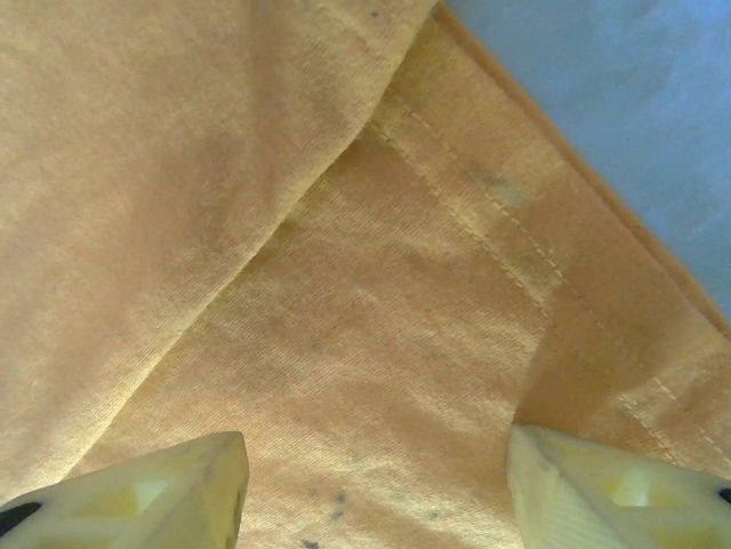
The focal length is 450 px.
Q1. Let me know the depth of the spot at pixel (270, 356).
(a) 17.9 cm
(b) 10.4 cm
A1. b

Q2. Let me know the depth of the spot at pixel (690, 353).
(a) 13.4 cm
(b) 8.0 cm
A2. b

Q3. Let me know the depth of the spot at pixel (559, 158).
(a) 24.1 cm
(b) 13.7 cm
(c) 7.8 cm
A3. c

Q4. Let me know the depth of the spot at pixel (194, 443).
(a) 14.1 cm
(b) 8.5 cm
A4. b

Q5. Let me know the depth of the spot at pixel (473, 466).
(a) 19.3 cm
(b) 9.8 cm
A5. b

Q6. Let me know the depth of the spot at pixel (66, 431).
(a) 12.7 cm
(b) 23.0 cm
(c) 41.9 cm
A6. a

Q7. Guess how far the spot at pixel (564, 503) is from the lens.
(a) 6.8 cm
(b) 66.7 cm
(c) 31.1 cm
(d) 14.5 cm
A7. a

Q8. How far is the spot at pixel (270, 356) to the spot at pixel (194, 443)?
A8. 2.5 cm.

